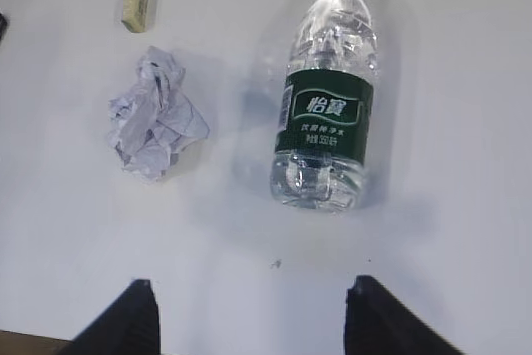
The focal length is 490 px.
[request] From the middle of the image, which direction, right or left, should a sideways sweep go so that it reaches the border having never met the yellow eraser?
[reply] right
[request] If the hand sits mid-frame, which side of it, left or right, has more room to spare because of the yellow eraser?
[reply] right
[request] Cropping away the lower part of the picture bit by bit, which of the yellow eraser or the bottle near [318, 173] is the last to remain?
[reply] the yellow eraser
